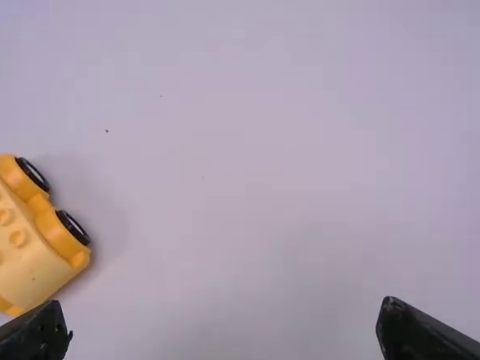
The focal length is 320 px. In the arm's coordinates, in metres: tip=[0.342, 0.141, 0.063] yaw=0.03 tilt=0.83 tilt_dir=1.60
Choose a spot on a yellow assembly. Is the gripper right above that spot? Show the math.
Yellow assembly: at (27, 246)
Going straight down, the gripper lands at: (222, 321)
Error right in the picture ≈ -0.102 m
Error up in the picture ≈ 0.036 m
Picture right, in the arm's axes = (cos(yaw), sin(yaw)) = (cos(0.03), sin(0.03)) = (1.000, 0.030)
Picture up, in the arm's axes = (-sin(yaw), cos(yaw)) = (-0.030, 1.000)
Move = error right × picture right + error up × picture up = -0.102 × (1.000, 0.030) + 0.036 × (-0.030, 1.000) = (-0.103, 0.033) m
Goal = tip + move = (0.342, 0.141) + (-0.103, 0.033) = (0.239, 0.174) m
Distance to move = √((-0.103)² + 0.033²) = 0.108 m
Lined up (within 0.02 m)? 0.108 ≥ 0.02, so no
